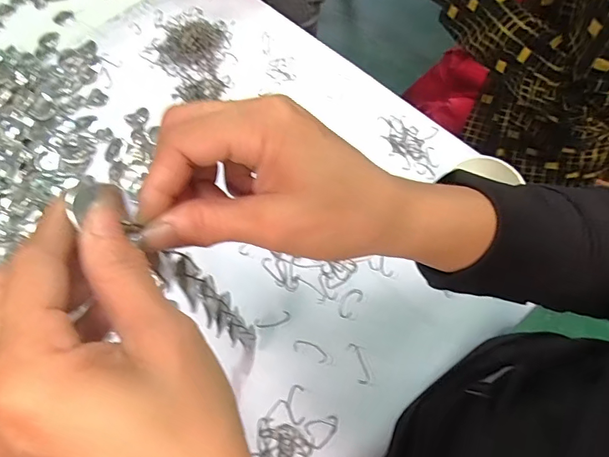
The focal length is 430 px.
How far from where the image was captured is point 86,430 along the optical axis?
115 millimetres

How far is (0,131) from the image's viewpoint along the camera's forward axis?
0.58 metres

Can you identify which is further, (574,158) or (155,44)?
(155,44)

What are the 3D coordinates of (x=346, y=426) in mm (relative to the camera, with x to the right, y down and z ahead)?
(44, 207, 452)

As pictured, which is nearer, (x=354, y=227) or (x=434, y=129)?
(x=354, y=227)

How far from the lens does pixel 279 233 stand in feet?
0.56

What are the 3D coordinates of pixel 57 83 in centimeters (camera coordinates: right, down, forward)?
(-38.4, -22.5, 67.2)

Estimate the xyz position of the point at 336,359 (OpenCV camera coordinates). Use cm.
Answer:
(3.6, 14.7, 48.5)

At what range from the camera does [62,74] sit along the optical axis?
0.69 metres

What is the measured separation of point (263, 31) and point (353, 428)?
612 millimetres

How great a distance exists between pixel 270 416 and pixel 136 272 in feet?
1.19

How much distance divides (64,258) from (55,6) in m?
0.83

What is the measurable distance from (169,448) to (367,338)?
390 millimetres

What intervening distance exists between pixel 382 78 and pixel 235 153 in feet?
5.93

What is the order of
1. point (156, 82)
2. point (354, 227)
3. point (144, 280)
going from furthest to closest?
1. point (156, 82)
2. point (354, 227)
3. point (144, 280)

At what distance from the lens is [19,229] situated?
537 millimetres

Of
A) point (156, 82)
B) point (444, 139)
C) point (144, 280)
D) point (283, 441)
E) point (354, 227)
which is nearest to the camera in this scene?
point (144, 280)

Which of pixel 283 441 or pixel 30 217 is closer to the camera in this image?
pixel 283 441

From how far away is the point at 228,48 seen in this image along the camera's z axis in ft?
2.31

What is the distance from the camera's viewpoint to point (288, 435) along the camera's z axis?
45.1 centimetres

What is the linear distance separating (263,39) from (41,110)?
0.36 m

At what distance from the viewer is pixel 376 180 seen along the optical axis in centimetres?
17.9

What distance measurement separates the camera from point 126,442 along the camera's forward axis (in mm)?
117
